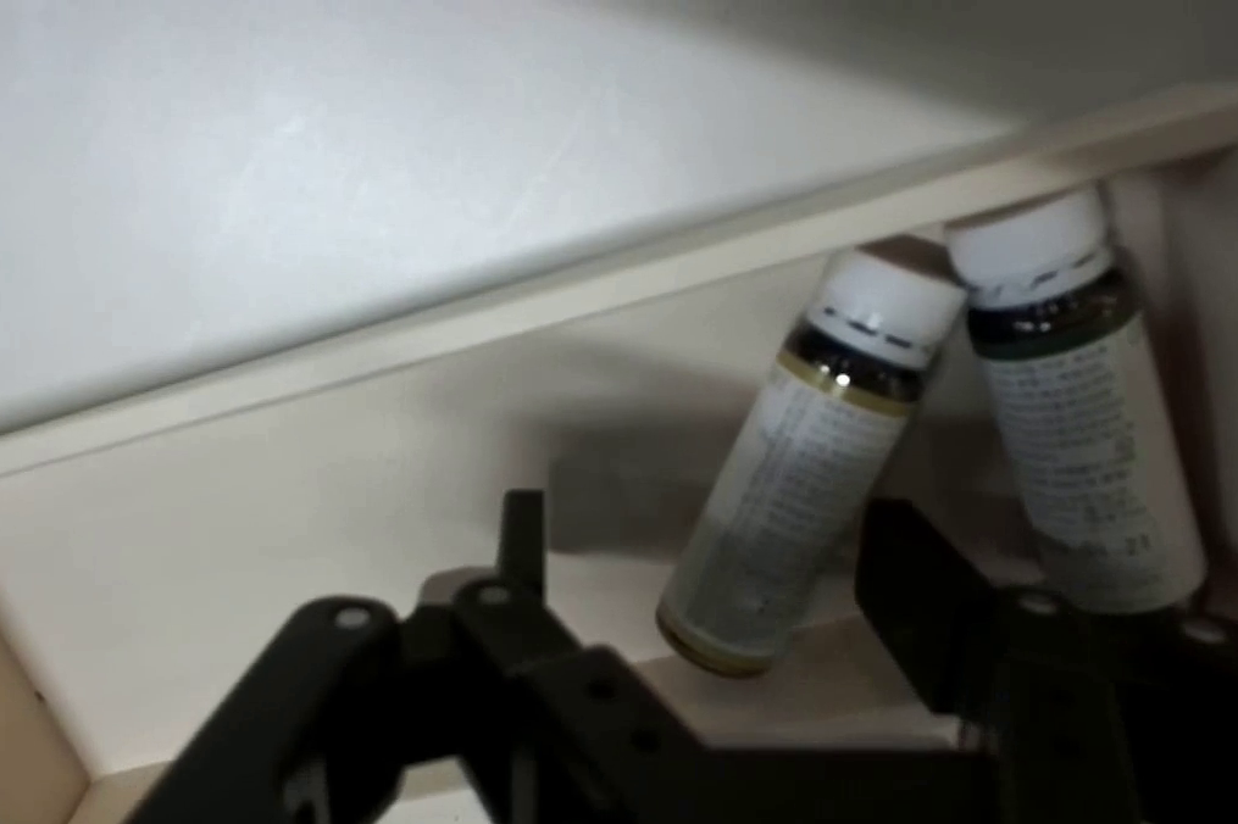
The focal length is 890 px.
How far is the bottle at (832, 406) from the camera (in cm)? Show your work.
Real size ≈ 8.3 cm
Edge pixels: (699, 665), (919, 240)
Size in pixels = √((919 − 699)² + (665 − 240)²) = 479 px
Depth = focal length × real size ÷ size in pixels = 890 × 8.3 ÷ 479 = 15.4 cm
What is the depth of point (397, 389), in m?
0.172
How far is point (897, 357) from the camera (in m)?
0.142
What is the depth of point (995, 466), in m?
0.169
